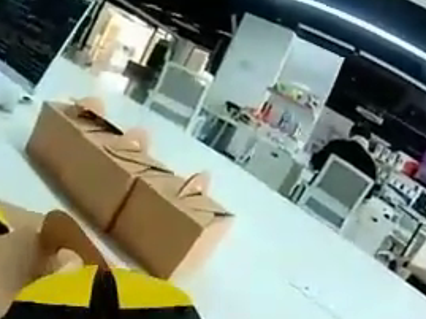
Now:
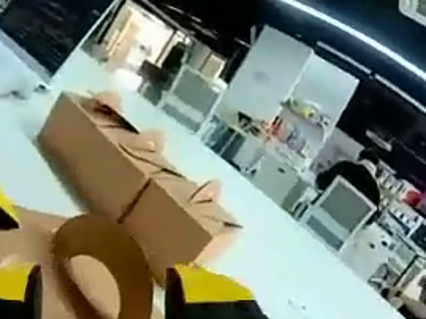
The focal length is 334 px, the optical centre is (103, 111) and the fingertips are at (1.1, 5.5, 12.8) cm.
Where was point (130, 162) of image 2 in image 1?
[116, 164]
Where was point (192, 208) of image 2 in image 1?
[180, 202]
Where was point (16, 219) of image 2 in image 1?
[7, 225]
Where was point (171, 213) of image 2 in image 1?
[161, 209]
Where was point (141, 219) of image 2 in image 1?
[132, 217]
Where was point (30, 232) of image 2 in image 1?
[21, 237]
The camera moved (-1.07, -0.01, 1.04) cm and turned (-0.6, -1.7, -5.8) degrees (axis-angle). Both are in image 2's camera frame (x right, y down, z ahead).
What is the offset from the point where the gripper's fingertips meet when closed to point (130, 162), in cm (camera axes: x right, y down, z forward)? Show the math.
In image 1: (116, 164)
Lens distortion: small
With the camera's turn undone = (116, 164) rotated by (0.6, 1.7, 5.8) degrees = (121, 162)
Parallax in x = 121 - 130 = -9 px, too small to triangulate
Depth by eye ~ 37.2 cm
Right of the camera = (x - centre x) * depth / focal length = (130 - 103) * 37.2 / 334 = 3.0 cm
Down from the camera = (y - centre y) * depth / focal length = (162 - 111) * 37.2 / 334 = 5.7 cm
From the fingertips = (right, down, depth) - fingertips = (3.0, 5.7, 37.2) - (1.1, 5.5, 12.8) = (1.9, 0.2, 24.4) cm
Between the fingers? no
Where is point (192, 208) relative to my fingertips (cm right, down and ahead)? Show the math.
In image 1: (180, 202)
Lens distortion: too large to triangulate
Depth by eye ~ 33.3 cm
Right of the camera ~ 9.4 cm
Down from the camera ~ 10.3 cm
From the fingertips = (right, down, depth) - fingertips = (9.4, 10.3, 33.3) - (1.1, 5.5, 12.8) = (8.3, 4.8, 20.5) cm
Between the fingers? no
